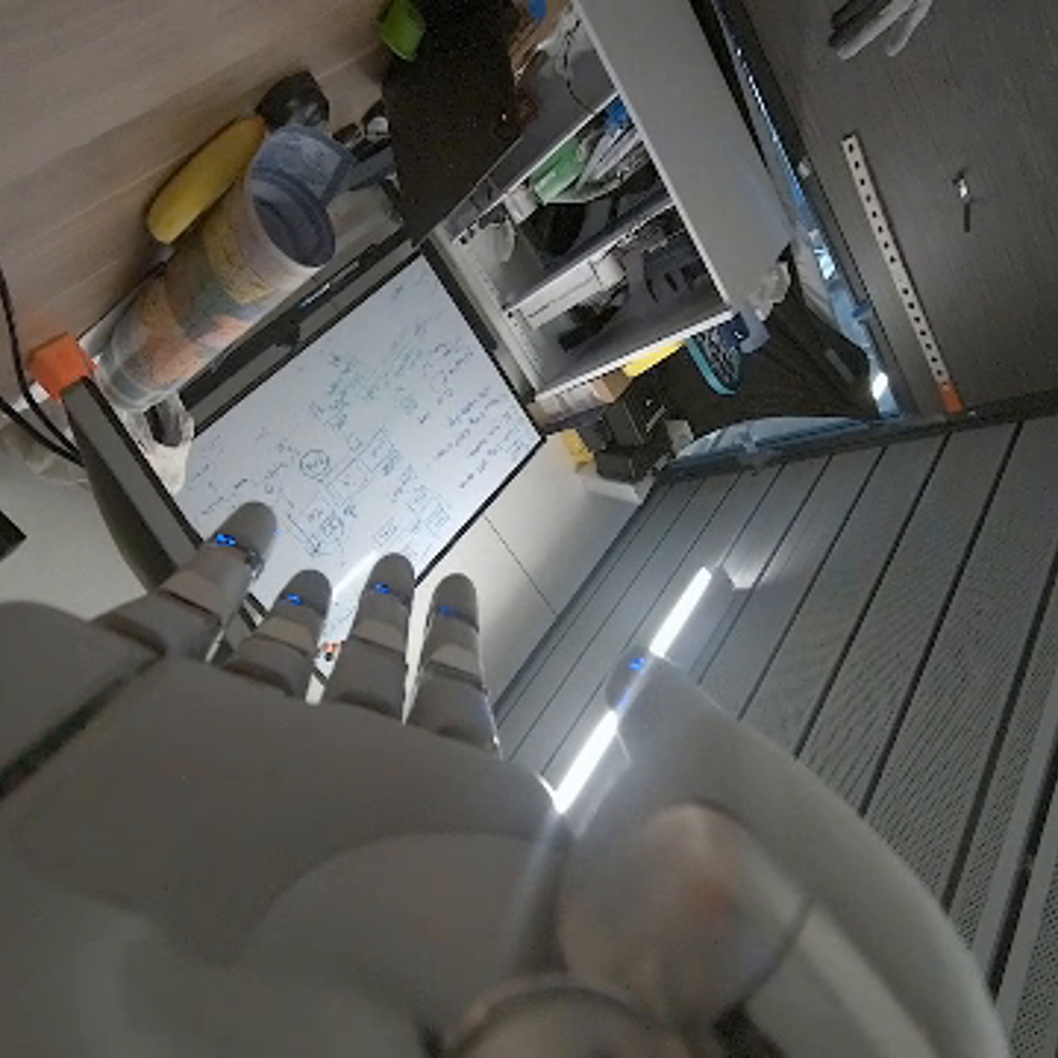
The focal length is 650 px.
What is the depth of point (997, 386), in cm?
206.4
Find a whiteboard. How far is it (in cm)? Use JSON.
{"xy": [377, 439], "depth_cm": 207.7}
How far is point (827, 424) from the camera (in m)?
2.457
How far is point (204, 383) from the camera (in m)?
1.805
